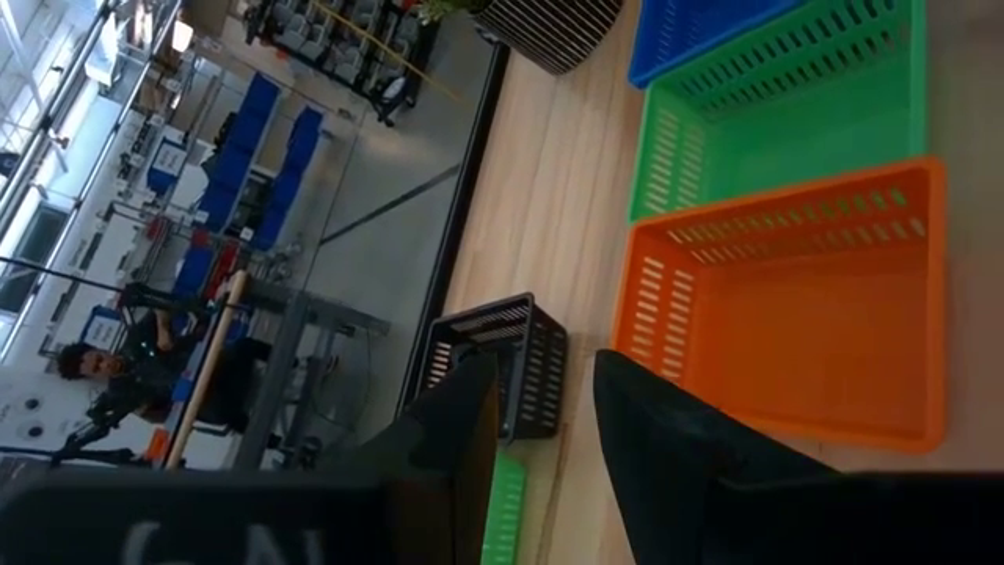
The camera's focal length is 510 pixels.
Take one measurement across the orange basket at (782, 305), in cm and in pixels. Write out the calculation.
Actual span ≈ 15.5 cm
Opposite edges: (618, 305), (943, 305)
Apparent span = 943 - 618 = 325 px
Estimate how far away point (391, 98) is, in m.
4.384
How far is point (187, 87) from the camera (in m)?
3.736
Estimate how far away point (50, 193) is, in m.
3.367
